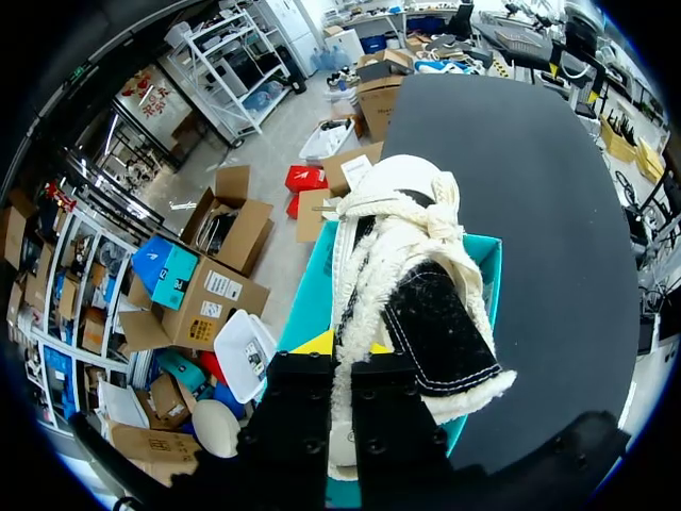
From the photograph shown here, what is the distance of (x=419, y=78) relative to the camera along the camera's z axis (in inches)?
25.35

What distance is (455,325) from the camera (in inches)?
3.65

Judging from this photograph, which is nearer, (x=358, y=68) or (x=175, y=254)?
(x=175, y=254)

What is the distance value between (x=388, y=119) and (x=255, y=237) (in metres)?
1.165

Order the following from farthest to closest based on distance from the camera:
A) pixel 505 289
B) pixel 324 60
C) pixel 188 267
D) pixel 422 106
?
pixel 324 60 > pixel 188 267 > pixel 422 106 > pixel 505 289

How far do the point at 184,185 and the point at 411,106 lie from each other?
12.078 ft

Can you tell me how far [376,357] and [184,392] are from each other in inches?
56.48

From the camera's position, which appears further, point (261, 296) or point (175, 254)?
point (261, 296)

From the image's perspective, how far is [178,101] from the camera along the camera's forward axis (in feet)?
7.309

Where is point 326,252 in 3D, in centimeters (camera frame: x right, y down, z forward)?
(-2.1, 0.3, 29.1)

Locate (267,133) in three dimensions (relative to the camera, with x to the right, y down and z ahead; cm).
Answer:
(-95.4, -148.5, 248.1)

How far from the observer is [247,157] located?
2397mm

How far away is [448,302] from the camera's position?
0.100 meters

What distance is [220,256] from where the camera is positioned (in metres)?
1.248

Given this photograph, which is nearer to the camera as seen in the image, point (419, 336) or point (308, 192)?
point (419, 336)

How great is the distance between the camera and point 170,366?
2.925ft

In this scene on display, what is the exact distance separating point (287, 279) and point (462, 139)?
1.248 metres

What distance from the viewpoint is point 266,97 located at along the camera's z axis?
8.165ft

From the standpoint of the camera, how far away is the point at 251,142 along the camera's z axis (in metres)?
2.566

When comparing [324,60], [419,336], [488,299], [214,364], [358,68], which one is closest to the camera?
[419,336]

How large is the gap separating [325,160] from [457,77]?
2.433 feet

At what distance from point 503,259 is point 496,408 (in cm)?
24.8

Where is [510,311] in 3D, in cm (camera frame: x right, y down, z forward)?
(26.5, 9.7, 27.4)
